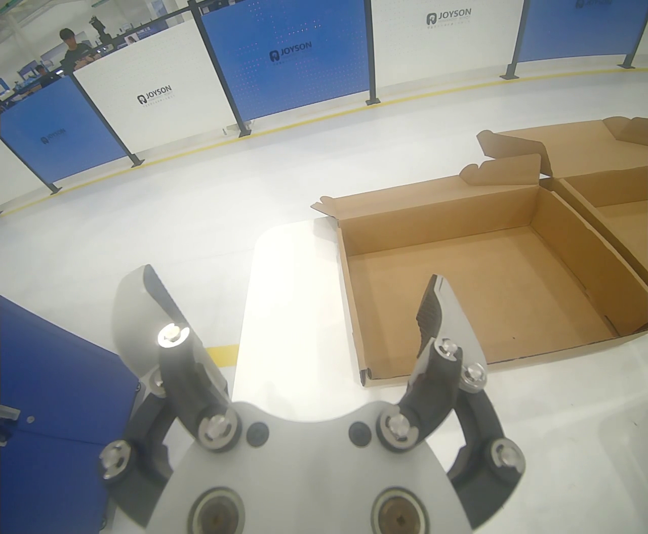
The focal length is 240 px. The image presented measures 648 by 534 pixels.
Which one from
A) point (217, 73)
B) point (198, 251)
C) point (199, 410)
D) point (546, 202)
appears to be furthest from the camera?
point (217, 73)

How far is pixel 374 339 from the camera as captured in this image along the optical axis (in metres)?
0.316

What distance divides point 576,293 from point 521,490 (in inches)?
9.88

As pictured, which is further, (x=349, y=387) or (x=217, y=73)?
(x=217, y=73)

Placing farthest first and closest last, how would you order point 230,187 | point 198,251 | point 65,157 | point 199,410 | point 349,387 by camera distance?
point 65,157
point 230,187
point 198,251
point 349,387
point 199,410

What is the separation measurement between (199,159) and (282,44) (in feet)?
4.657

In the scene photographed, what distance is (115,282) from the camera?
1621mm

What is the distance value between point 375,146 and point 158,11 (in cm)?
245.3

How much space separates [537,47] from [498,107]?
3.352 ft

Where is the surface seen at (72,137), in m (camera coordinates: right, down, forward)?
(-2.883, -1.537, 2.654)

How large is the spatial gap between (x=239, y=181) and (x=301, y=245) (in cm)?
193.6

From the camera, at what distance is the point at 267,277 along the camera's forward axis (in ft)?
1.401

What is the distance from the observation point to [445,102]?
2.372 meters

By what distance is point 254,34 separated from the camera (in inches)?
84.42

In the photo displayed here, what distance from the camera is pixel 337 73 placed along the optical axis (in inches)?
96.36

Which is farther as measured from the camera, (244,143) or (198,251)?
(244,143)

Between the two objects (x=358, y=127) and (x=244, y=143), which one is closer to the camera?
(x=358, y=127)

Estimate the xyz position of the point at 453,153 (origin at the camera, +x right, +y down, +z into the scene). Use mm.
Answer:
(1060, -854, 1792)

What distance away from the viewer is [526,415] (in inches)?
9.12

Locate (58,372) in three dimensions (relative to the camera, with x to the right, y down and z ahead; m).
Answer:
(-0.849, 0.354, 0.741)

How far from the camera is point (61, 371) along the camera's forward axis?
0.748m

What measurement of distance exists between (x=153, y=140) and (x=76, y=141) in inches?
36.64

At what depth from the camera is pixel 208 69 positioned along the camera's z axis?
234.3cm
